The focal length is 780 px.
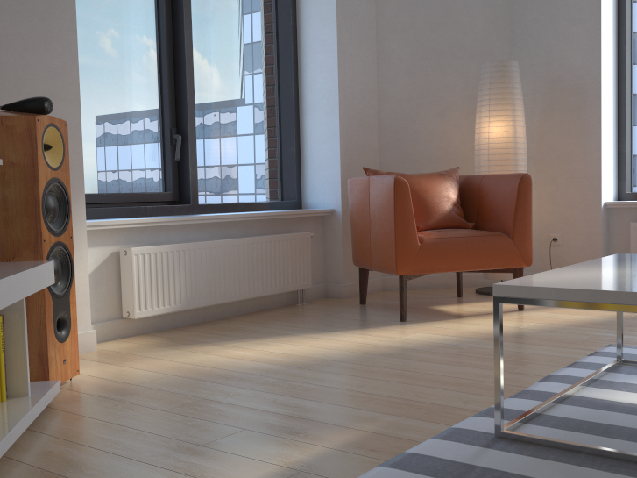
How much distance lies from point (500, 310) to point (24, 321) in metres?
1.50

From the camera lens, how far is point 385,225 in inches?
166

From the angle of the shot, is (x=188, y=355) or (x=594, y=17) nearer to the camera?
(x=188, y=355)

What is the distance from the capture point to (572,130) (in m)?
5.30

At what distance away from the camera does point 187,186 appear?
460 centimetres

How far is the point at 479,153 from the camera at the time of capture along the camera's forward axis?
5139mm

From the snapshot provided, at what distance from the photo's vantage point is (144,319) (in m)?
4.08

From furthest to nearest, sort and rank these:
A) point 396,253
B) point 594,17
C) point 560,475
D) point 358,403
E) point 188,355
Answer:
point 594,17, point 396,253, point 188,355, point 358,403, point 560,475

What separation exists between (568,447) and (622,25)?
165 inches

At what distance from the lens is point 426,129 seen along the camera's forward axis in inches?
217

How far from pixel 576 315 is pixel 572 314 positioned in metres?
0.03

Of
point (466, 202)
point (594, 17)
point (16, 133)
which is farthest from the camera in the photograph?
point (594, 17)

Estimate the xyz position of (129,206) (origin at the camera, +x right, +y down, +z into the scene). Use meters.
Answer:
(-1.05, -0.18, 4.38)

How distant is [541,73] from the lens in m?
5.41

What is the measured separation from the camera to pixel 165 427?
2.42m

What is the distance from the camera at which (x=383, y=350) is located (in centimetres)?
347

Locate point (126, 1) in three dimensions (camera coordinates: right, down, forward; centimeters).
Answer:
(-106, -132, 437)

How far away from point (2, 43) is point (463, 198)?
278 cm

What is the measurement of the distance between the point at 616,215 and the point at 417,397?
3.23 m

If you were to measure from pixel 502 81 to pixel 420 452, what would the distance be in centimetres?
351

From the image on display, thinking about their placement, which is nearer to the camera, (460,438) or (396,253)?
(460,438)

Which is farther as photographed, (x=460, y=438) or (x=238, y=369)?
(x=238, y=369)

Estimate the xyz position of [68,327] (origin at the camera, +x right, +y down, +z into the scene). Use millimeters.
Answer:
(-950, 338, 3005)
